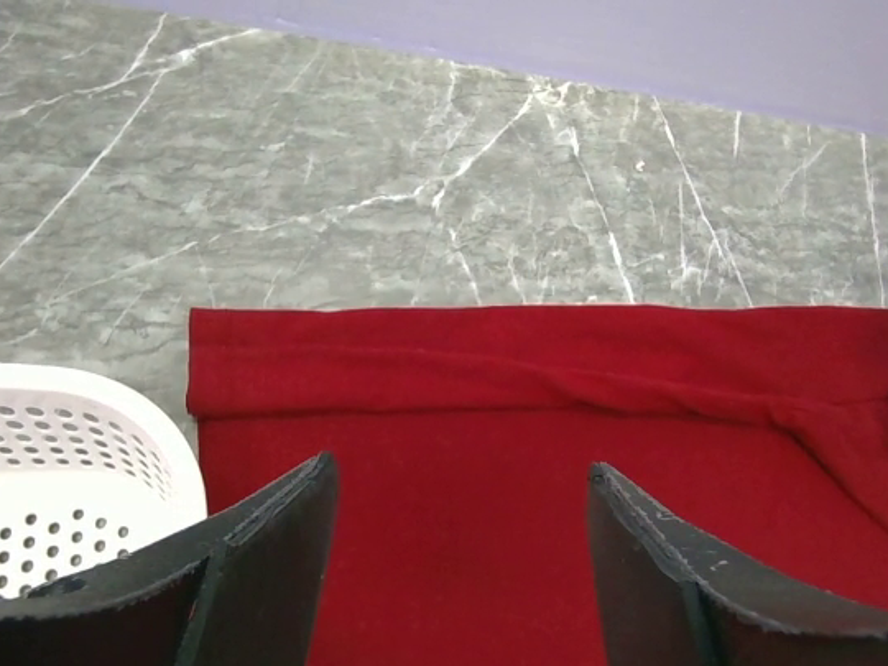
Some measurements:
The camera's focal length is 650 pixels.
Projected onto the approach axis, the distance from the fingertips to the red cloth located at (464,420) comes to 17 centimetres.
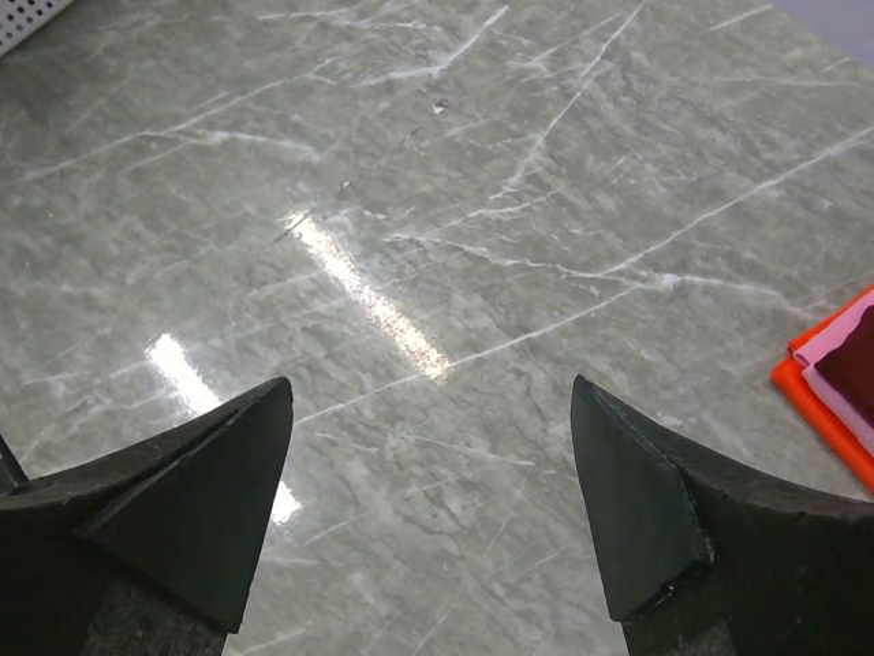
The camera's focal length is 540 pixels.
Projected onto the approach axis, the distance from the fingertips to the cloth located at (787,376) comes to 12 centimetres.
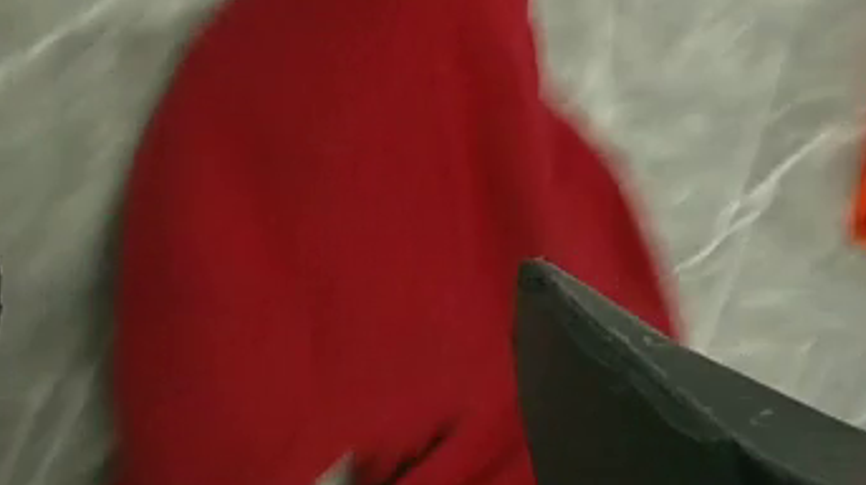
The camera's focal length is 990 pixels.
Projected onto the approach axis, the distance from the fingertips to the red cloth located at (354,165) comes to 11 centimetres.
